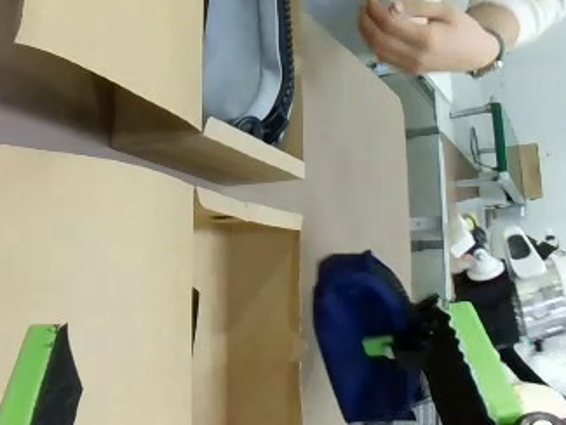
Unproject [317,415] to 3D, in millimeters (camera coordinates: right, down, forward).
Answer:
(49, 265, 797)

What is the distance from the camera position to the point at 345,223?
921mm

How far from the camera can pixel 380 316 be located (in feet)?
2.25

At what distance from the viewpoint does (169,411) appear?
1.259ft

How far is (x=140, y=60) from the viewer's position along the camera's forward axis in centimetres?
37.2

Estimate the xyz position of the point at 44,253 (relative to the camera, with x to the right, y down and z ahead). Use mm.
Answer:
(-121, 22, 307)

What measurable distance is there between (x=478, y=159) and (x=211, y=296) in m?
2.17

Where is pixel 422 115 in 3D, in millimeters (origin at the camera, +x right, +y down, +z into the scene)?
(634, -428, 2788)

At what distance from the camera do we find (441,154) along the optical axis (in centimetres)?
206.7

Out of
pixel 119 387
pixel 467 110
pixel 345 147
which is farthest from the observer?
pixel 467 110

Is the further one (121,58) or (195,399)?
(195,399)

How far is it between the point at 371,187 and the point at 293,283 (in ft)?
1.56

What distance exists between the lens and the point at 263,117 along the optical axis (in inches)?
20.38

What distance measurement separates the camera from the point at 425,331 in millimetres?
671

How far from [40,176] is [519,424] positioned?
0.897ft

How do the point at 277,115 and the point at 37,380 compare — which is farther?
the point at 277,115

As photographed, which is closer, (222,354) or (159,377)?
(159,377)

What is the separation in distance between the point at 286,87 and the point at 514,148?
7.263 ft

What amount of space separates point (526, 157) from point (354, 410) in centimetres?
219.0

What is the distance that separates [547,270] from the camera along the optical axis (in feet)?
2.13

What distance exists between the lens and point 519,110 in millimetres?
3442

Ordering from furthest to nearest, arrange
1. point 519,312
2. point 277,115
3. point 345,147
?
point 345,147, point 519,312, point 277,115

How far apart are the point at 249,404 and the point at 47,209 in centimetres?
35.1
